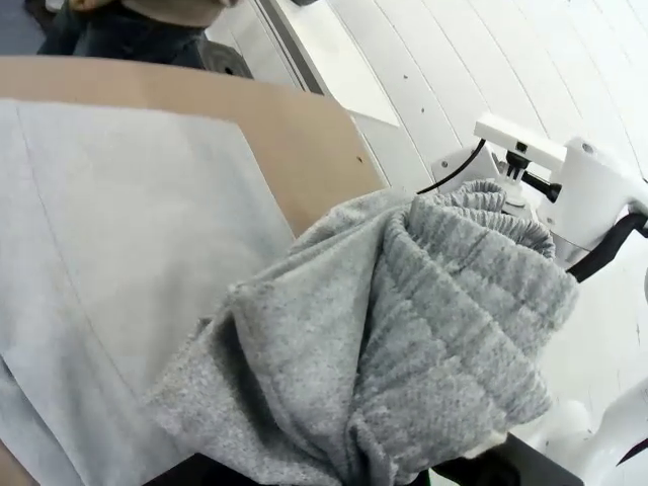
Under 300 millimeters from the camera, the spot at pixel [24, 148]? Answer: Yes
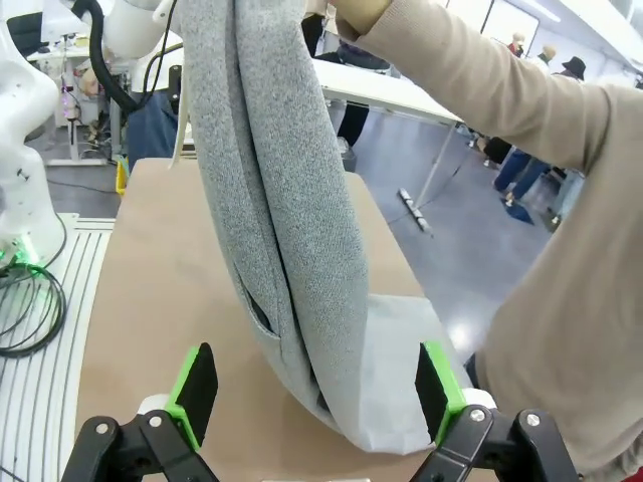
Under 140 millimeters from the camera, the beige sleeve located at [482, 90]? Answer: No
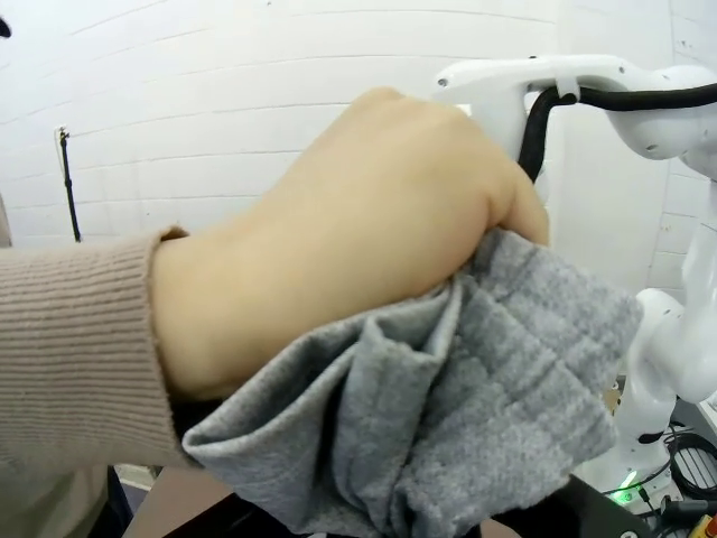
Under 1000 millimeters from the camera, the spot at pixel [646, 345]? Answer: Yes
